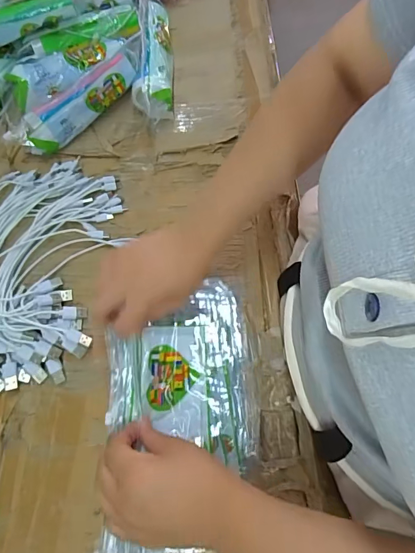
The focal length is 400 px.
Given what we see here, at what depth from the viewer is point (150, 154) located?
1.680ft

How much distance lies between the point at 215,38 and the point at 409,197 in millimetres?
547

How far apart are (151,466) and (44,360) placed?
0.554 ft

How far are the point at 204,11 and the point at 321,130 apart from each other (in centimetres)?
40.6

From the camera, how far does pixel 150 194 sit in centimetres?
50.2

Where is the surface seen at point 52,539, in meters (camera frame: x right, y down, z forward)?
(-0.146, 0.240, 0.410)

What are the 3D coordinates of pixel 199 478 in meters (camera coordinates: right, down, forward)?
(-0.008, 0.153, 0.339)

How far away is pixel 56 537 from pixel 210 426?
0.17m

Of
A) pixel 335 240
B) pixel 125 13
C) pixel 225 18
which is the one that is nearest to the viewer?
pixel 335 240

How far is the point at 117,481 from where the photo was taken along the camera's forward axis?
13.18 inches

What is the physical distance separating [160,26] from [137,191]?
24.9 cm

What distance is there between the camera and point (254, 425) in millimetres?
430

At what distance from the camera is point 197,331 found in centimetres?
44.8

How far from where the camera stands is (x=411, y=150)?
169 mm

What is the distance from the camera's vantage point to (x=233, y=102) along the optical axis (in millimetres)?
541

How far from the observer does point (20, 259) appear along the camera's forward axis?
45.8cm

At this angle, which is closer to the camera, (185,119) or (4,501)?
(4,501)

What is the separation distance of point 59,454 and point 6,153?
371 mm

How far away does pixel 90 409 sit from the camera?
1.431 ft

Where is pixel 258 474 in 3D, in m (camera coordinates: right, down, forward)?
(0.047, 0.183, 0.417)

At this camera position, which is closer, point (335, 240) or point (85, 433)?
point (335, 240)

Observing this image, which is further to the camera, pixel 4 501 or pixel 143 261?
pixel 4 501

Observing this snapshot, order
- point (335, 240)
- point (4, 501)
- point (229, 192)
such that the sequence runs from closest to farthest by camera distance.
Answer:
point (335, 240) → point (229, 192) → point (4, 501)
